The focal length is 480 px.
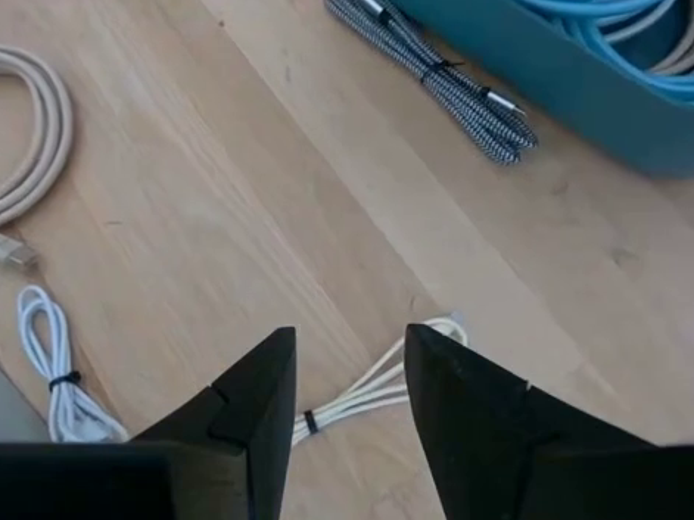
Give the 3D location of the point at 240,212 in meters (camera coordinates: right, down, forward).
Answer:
(-0.066, -0.029, 0.290)

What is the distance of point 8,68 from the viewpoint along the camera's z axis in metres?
0.306

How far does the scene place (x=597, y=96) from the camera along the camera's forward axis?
243mm

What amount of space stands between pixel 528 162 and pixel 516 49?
0.066 metres

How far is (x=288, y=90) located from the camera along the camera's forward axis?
0.309 m

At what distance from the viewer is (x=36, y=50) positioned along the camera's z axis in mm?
321

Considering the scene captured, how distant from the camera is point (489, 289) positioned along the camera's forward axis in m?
0.277

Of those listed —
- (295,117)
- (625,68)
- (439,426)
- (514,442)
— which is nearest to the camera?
(514,442)

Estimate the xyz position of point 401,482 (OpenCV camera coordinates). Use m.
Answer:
(0.028, 0.118, 0.254)

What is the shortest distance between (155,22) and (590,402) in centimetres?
36.3

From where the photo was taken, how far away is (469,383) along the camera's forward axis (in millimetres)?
76

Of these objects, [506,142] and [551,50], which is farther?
[506,142]

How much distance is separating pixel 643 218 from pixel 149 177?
296mm

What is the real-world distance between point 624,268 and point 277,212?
0.199 m

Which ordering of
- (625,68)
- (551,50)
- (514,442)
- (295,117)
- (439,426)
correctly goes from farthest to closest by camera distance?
(295,117) > (625,68) > (551,50) > (439,426) > (514,442)

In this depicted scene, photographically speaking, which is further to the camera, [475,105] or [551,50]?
[475,105]

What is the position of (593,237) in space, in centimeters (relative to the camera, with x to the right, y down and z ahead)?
(13.8, -1.2, 28.2)

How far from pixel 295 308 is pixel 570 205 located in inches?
6.70

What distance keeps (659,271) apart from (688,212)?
0.039 meters

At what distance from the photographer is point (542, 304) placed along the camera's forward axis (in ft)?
0.899

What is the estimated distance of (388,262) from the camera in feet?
0.923

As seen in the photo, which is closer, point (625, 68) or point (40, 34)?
point (625, 68)

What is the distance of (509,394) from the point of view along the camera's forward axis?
7.3 cm
